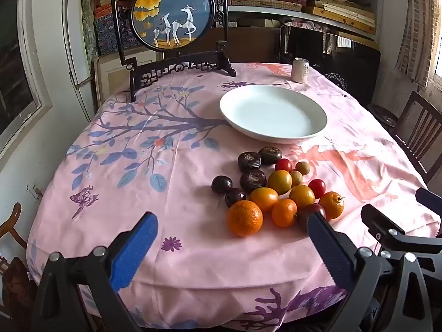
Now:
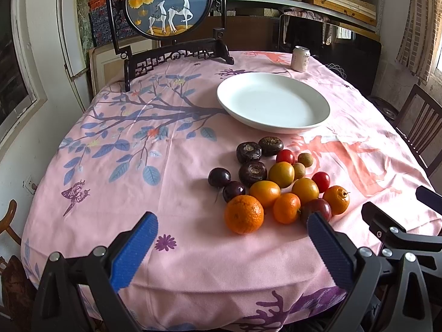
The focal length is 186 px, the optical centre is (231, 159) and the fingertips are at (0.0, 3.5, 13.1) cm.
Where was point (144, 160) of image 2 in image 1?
[151, 168]
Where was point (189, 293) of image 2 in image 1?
[194, 289]
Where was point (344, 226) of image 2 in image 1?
[340, 229]
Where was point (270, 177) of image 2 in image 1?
[269, 184]
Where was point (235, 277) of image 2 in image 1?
[237, 275]
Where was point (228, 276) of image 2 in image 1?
[230, 274]
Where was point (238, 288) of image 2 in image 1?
[239, 284]
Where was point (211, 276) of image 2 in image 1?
[214, 274]
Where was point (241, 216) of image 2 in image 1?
[242, 219]
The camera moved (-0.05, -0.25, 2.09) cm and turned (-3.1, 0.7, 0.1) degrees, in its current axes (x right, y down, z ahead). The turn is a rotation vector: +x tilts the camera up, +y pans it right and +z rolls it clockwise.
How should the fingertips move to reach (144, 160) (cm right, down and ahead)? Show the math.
Match in image 1: (151, 168)
Lens distortion: small
Without the rotation = (151, 168) rotated by (3.1, -0.7, -0.1) degrees = (148, 158)
Disparity in x = 148 - 144 = 4 px, too small to triangulate
Depth by eye ≈ 29.0 cm
Right of the camera ≈ -14.8 cm
Down from the camera ≈ 0.1 cm
Offset = (right, down, depth) - fingertips = (-14.8, 0.1, 29.0) - (0.0, 3.5, 13.1) = (-14.8, -3.4, 15.9) cm
Between the fingers? no
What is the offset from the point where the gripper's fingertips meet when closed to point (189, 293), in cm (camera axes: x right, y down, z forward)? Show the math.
Match in image 1: (194, 289)
Lens distortion: too large to triangulate
Depth by eye ≈ 14.8 cm
Right of the camera ≈ -4.2 cm
Down from the camera ≈ 13.4 cm
Offset = (right, down, depth) - fingertips = (-4.2, 13.4, 14.8) - (0.0, 3.5, 13.1) = (-4.2, 9.9, 1.7) cm
Between the fingers? no
